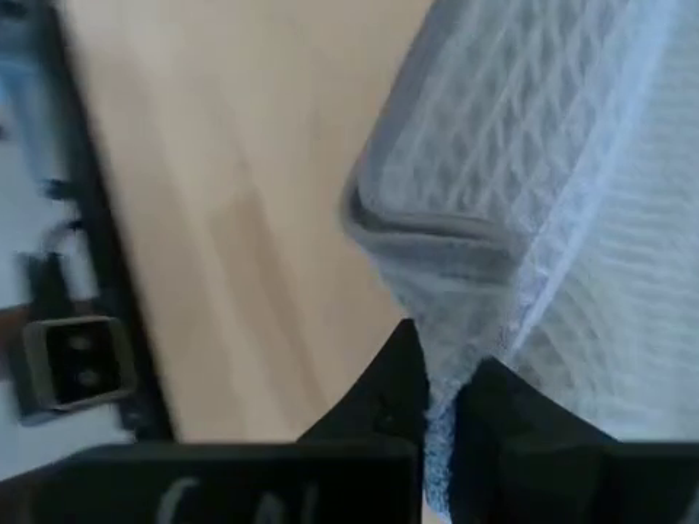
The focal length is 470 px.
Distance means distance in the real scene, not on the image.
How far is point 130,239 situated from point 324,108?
0.472ft

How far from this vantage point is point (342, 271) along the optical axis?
0.771 feet

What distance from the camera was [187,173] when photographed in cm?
27.7

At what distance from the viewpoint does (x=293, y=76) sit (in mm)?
250

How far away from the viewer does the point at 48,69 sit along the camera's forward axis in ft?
1.060

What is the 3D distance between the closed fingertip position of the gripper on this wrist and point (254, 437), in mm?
177

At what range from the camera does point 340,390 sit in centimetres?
23.4

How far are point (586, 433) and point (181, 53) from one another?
0.295m

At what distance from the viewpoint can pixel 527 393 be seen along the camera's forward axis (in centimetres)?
6.9

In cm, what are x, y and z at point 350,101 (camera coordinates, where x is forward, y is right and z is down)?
(23.6, 0.1, -8.0)

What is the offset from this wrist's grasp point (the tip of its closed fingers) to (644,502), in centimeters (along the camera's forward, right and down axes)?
(-7.4, 0.3, 0.0)

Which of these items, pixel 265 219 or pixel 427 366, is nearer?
pixel 427 366

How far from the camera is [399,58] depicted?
0.226 meters

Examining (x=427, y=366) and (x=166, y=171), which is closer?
(x=427, y=366)

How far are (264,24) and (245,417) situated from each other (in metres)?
0.211

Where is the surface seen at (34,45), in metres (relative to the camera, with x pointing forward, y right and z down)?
(0.327, -0.206, -0.143)

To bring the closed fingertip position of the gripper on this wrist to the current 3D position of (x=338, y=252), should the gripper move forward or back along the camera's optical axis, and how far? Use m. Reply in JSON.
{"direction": "forward", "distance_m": 0.128}

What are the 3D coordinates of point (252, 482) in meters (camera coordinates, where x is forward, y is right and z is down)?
(0.035, -0.007, 0.016)

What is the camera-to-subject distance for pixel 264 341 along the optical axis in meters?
0.252

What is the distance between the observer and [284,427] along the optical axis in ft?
0.806

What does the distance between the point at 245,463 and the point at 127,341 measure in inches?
10.44

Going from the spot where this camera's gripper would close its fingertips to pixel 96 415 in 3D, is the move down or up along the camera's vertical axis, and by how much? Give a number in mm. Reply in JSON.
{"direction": "down", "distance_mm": 66}

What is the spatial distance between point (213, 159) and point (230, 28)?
0.241ft

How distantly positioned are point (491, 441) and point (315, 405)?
0.613ft

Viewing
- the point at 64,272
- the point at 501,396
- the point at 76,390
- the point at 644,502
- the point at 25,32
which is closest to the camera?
the point at 644,502

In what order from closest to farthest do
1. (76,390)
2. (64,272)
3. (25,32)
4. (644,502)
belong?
(644,502)
(76,390)
(64,272)
(25,32)
